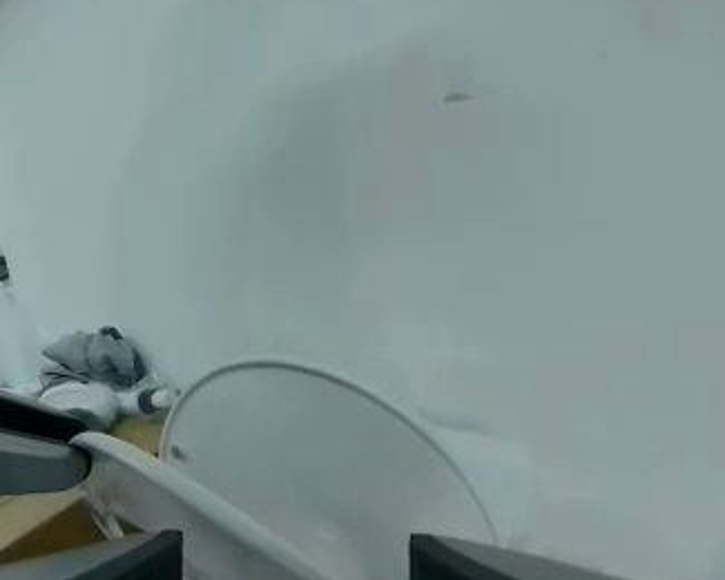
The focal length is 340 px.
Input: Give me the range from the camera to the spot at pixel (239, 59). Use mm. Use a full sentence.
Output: The spot at pixel (239, 59) lies at roughly 441 millimeters from the camera.
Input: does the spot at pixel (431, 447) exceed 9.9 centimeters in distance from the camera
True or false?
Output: true
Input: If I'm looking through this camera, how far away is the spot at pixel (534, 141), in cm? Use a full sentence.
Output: Looking through the camera, the spot at pixel (534, 141) is about 33.8 centimeters away.
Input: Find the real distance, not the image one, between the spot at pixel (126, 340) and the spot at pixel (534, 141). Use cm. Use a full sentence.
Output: The distance of the spot at pixel (126, 340) from the spot at pixel (534, 141) is about 80.1 centimeters.
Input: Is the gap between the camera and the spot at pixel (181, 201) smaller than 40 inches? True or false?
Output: true
